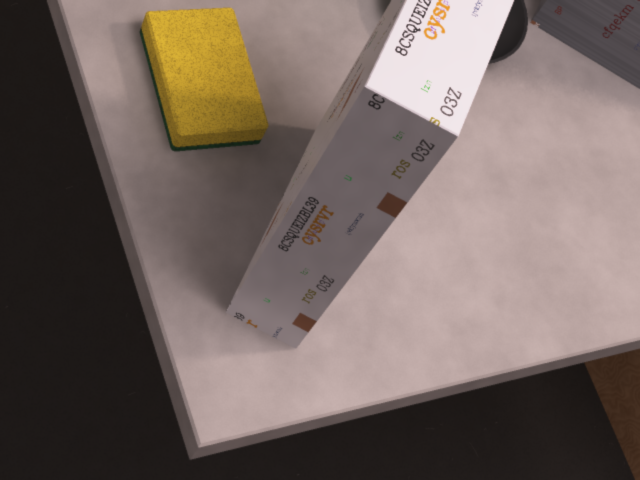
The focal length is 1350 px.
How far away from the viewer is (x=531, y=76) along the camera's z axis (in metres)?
1.170

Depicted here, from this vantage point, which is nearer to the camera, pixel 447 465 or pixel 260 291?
pixel 260 291

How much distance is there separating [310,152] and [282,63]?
16.4cm

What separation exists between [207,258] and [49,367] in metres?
0.979

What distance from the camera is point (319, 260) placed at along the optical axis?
87.2 cm

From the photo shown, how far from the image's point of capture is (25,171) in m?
2.036

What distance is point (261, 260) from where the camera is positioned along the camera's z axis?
0.898 meters

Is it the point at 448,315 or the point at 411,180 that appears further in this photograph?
the point at 448,315

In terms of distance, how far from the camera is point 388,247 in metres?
1.042

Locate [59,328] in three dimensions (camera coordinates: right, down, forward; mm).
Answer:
(-375, 127, 1937)

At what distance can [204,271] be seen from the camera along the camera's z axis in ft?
3.223

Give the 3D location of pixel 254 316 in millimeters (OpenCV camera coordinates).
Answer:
(-47, 55, 961)

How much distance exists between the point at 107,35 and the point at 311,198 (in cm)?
31.1

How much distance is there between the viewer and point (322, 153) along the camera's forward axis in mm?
790

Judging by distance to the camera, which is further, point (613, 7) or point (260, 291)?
point (613, 7)

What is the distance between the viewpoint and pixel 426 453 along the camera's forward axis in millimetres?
2029

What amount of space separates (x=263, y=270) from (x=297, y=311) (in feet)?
0.148
